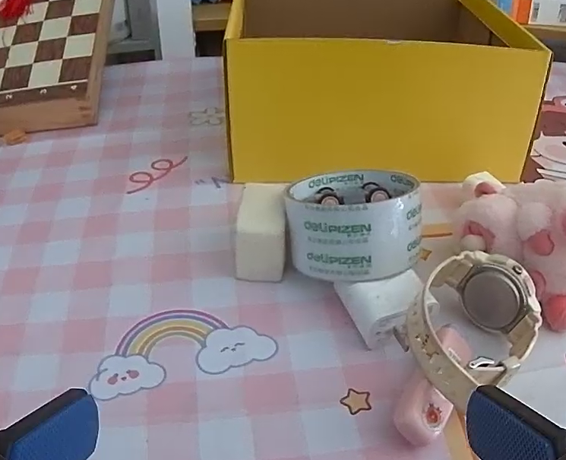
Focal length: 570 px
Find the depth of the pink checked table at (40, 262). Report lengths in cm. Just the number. 36.8
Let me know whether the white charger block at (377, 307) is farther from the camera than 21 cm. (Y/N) Y
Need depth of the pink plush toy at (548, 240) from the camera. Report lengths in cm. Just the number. 30.5
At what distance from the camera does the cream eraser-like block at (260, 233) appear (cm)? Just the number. 33.3
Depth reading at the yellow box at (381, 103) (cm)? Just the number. 39.7
